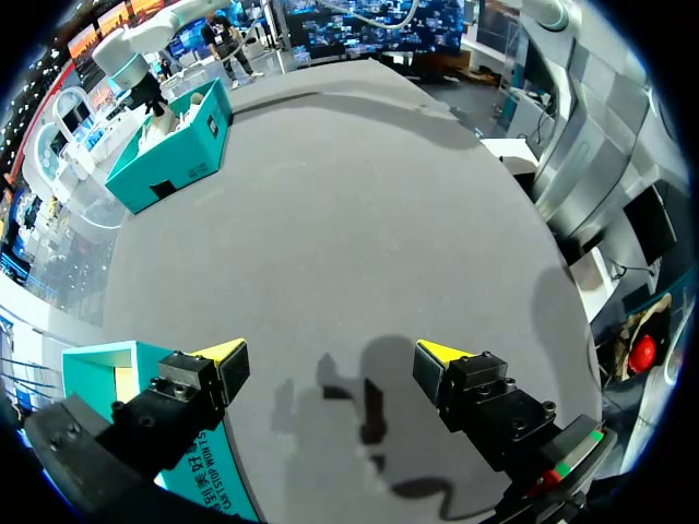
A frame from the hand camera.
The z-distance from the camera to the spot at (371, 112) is 491 millimetres.
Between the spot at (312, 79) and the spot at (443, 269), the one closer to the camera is the spot at (443, 269).
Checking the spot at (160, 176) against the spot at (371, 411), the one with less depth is the spot at (371, 411).
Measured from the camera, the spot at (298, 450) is 211 millimetres away.
